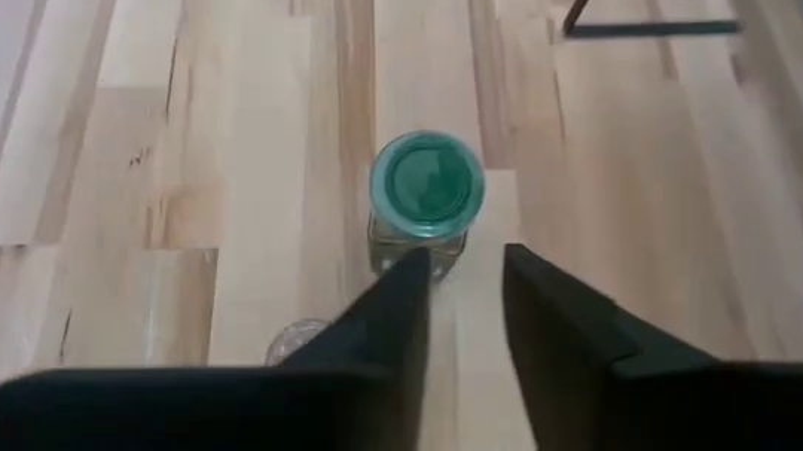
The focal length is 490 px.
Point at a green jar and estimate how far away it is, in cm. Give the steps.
Pixel: (424, 194)
Endpoints: (370, 202), (480, 210)
Apparent size = √((480 - 370)² + (210 - 202)²) = 110 px
Physical size ≈ 4.2 cm
Depth = focal length · physical size / apparent size = 490 · 4.2 / 110 = 18.7 cm
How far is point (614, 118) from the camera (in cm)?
33.4
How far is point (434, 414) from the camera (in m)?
0.259
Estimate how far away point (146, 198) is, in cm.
28.7
